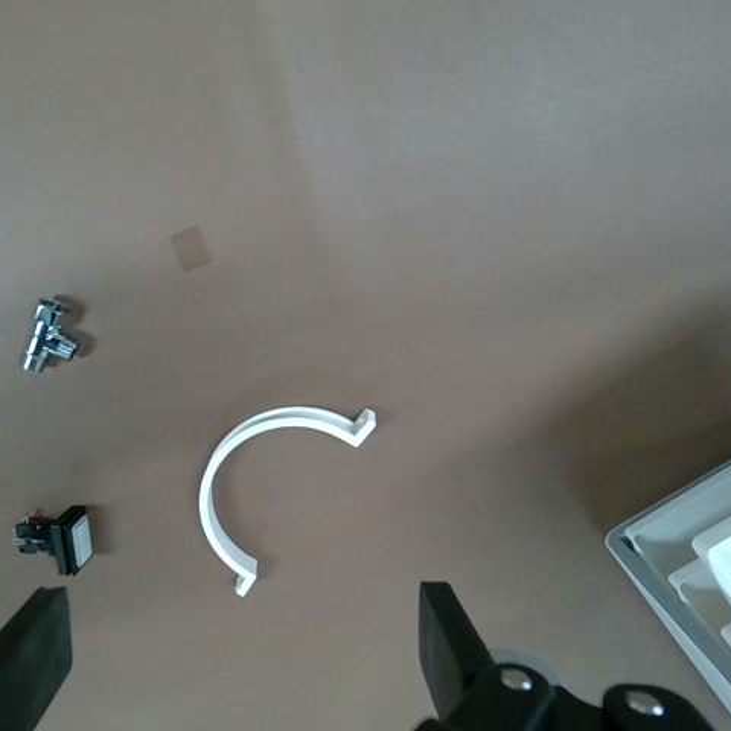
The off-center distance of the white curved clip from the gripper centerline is 15 millimetres to the right.
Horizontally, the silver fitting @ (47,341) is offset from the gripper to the left.
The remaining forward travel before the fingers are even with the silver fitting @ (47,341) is 297 millimetres.
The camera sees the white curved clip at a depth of 477 millimetres.
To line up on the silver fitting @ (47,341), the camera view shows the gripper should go up.
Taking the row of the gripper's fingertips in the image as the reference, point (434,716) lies below it.
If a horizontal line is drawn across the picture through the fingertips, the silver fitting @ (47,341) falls above it.
